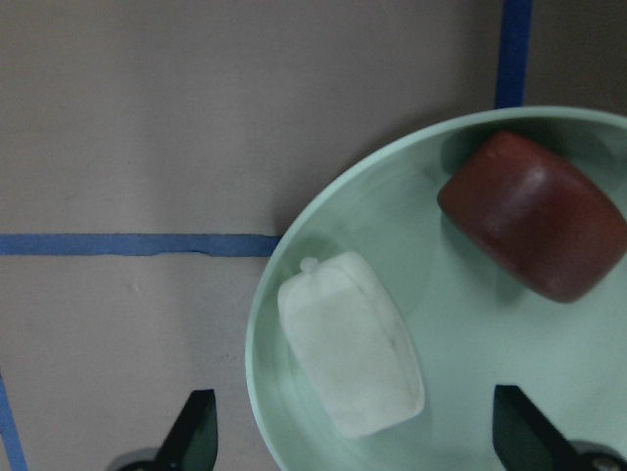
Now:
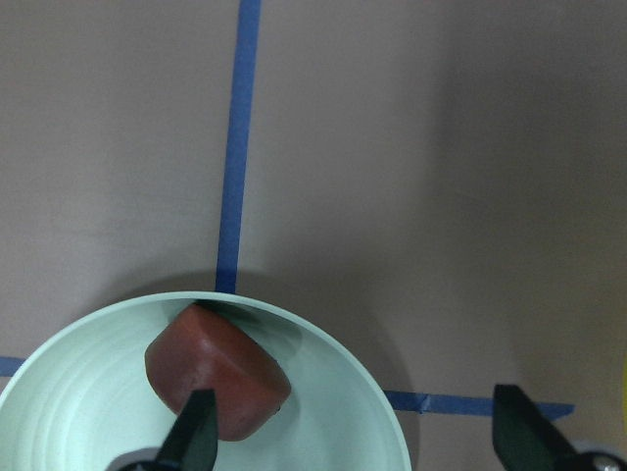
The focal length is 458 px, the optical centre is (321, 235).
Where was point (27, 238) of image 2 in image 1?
[242, 82]
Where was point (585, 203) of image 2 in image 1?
out of view
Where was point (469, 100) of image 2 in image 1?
out of view
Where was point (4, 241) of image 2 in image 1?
[214, 90]
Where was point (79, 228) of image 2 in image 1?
[306, 58]
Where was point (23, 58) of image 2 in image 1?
out of view
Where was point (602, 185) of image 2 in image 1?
out of view
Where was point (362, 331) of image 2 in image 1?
out of view
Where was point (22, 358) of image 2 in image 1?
[249, 236]
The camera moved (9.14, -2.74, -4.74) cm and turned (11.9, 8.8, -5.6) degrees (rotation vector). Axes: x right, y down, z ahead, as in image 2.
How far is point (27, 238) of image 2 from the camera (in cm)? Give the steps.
Same point in image 1: (242, 82)
Lens distortion: small
Without the rotation = (242, 82) rotated by (-11.9, -8.8, 5.6) degrees = (183, 169)
Shift in x = 183 − 27 = 156 px
Pixels from centre = 183 − 321 = -138 px
Depth = (focal length × move right − pixels from centre × move ahead) ÷ shift = (458 × 9.14 − (-138) × (-4.74)) ÷ 156 = (4186.12 − 654.12) ÷ 156 = 3532 ÷ 156 = 22.6 cm
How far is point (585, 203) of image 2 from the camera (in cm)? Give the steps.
Same point in image 1: out of view, so can't triangulate
Estimated depth ≈ 23.5 cm
